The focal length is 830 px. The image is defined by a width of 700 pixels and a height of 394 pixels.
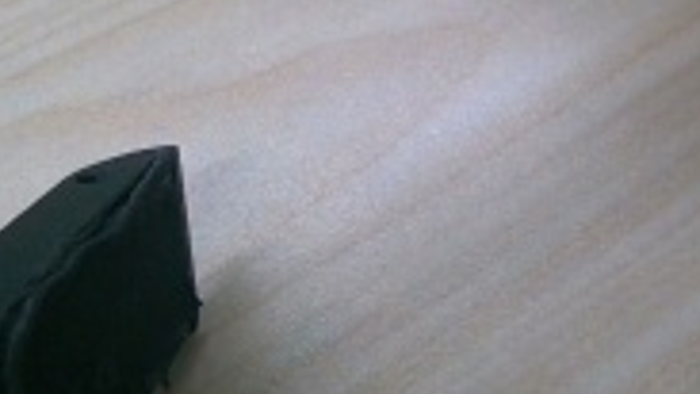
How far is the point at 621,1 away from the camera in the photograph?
11.7 centimetres

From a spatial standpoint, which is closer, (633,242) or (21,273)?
(21,273)

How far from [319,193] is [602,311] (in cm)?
4.0

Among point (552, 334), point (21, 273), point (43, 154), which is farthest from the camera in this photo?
point (43, 154)

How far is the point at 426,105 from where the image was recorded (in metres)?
0.115

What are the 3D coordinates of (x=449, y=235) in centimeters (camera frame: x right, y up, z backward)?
(1.3, -0.5, -10.7)

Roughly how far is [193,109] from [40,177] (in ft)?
0.072

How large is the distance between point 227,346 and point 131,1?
0.056 meters

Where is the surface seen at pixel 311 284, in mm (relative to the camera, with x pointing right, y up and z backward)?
(-4, -11, -107)

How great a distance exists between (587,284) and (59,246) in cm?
6.1

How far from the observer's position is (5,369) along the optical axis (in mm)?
63

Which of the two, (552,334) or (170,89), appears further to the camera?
(170,89)

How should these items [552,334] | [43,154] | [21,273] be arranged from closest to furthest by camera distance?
[21,273]
[552,334]
[43,154]

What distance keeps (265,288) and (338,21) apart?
41 millimetres

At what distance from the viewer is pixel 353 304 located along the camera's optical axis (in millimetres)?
105

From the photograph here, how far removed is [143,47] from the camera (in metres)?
0.125

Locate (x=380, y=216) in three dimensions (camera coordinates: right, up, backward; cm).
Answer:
(0.4, -0.2, -10.9)

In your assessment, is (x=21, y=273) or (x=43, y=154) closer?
(x=21, y=273)

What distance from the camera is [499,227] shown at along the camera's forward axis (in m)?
0.106

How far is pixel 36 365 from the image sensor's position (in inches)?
2.57

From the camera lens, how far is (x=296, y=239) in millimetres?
109

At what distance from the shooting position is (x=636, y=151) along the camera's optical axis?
0.353ft

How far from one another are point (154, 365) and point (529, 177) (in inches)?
2.05
